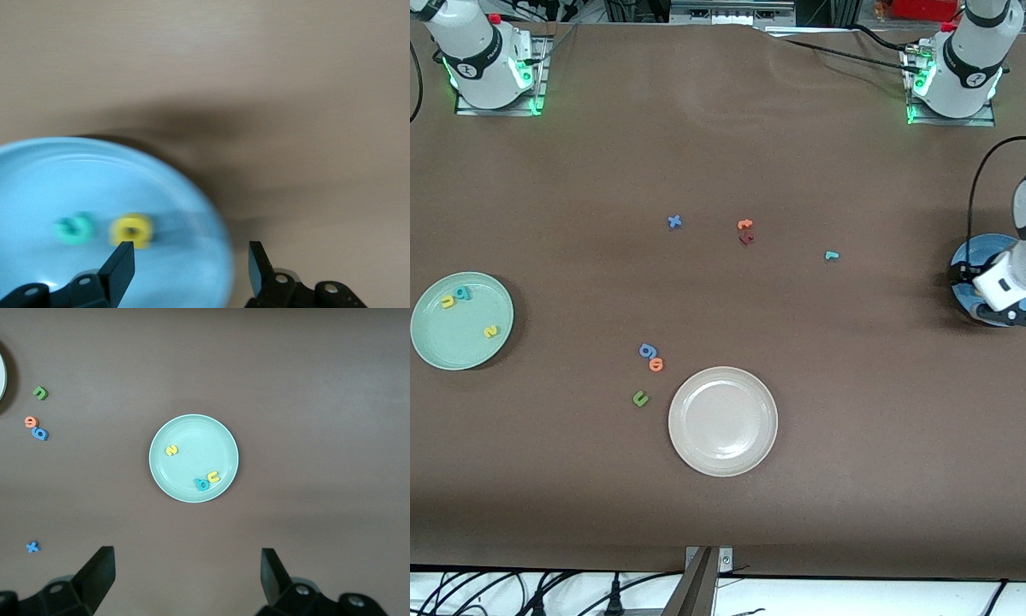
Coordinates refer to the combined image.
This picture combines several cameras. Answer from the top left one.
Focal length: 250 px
planar gripper move to the blue plate at 39,173 (inches; use signs: + is right and down): (-4.1, -2.0)
